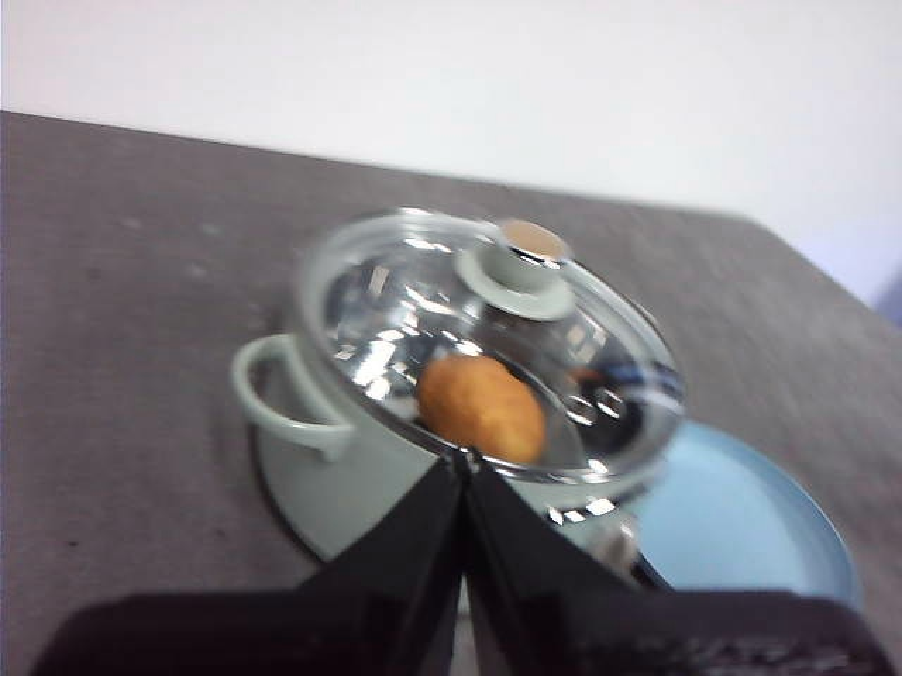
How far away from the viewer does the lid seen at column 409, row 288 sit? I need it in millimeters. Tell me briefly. From the lens, the lid is about 444 millimetres away.
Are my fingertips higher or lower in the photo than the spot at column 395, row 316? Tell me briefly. The fingertips are lower in the photo.
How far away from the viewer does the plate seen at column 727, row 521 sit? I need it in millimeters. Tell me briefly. From the lens, the plate is about 503 millimetres away.
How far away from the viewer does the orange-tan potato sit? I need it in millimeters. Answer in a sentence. From the lens, the orange-tan potato is about 372 millimetres away.
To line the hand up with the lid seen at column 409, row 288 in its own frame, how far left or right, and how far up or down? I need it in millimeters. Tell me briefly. Go 36 millimetres left and 50 millimetres down.
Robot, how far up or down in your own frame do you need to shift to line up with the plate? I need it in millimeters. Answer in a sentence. In tool coordinates, the vertical delta from the gripper's pointing axis to the plate is 239 millimetres down.
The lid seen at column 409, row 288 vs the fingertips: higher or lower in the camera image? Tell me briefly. The lid seen at column 409, row 288 is higher in the camera image.
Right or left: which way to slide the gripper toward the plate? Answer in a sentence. To grasp the plate, the jaws have to slide right.
